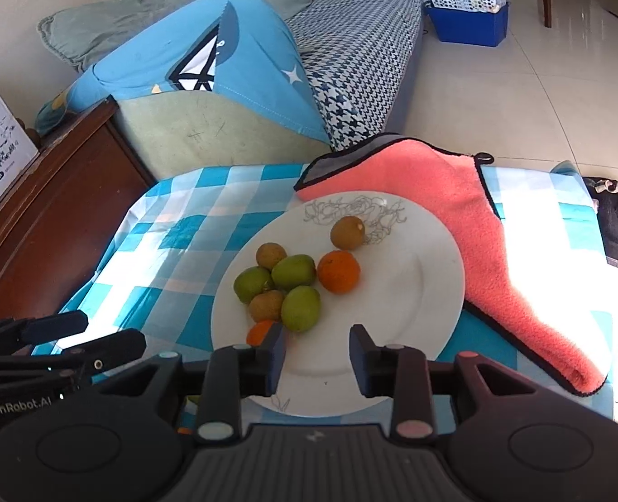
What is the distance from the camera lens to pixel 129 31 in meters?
0.602

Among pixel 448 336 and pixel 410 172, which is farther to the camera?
pixel 410 172

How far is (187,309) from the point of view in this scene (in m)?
0.315

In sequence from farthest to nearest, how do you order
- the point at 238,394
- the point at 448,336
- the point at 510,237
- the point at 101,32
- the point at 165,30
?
the point at 101,32 > the point at 165,30 > the point at 510,237 > the point at 448,336 > the point at 238,394

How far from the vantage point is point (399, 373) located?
3.15 inches

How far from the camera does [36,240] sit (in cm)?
34.5

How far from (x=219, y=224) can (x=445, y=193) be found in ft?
0.844

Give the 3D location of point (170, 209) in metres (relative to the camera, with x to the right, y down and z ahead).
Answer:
(-0.204, -0.061, 0.466)

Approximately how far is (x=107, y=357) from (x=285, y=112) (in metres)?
0.322

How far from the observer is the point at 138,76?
0.375m

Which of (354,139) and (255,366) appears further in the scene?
(354,139)

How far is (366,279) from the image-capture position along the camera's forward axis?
0.852 feet

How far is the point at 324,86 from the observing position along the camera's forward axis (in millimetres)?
426

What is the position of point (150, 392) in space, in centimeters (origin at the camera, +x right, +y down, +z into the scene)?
(-3.6, 3.2, 6.6)

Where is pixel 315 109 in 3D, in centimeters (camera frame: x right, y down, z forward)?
(0.7, -17.4, 39.0)

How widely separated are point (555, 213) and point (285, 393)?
0.272 metres

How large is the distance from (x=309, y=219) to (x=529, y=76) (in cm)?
125.6

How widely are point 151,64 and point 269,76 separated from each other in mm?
167

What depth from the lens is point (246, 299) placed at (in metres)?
0.271

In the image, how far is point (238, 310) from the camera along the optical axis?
0.278 metres

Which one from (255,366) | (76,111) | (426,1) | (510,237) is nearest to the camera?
(255,366)

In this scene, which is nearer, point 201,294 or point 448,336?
point 448,336

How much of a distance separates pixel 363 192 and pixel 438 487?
28.5 cm
